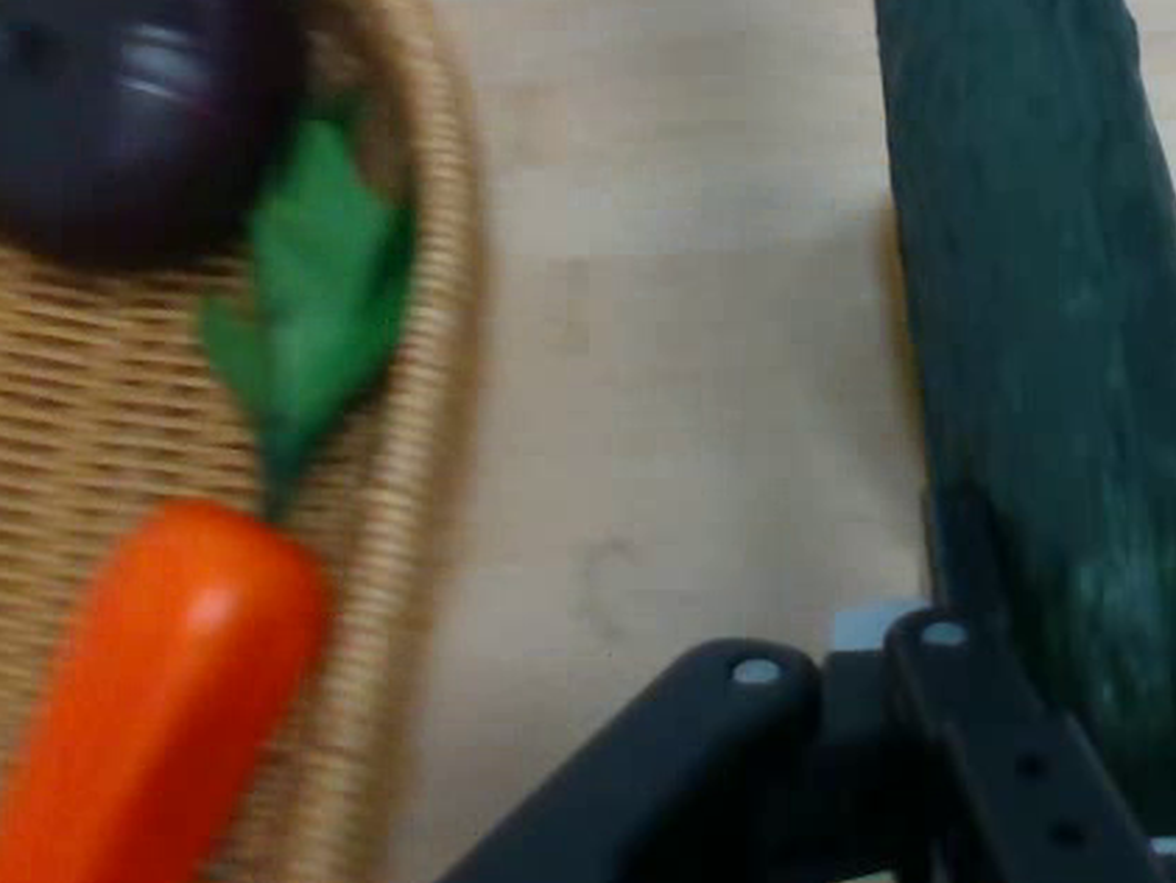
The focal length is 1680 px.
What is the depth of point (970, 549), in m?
0.17
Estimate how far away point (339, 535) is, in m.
0.36
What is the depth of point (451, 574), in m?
0.36
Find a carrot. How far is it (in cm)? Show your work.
Location: (113, 750)
Edge pixels: (25, 747), (214, 851)
Span in the image = sqrt((214 - 25)^2 + (851 - 747)^2) = 216 px
Actual span: about 4.1 cm
Depth = focal length * actual span / span in the image = 1680 * 4.1 / 216 = 31.9 cm
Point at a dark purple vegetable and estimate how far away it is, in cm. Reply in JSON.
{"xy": [118, 74], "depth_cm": 34.4}
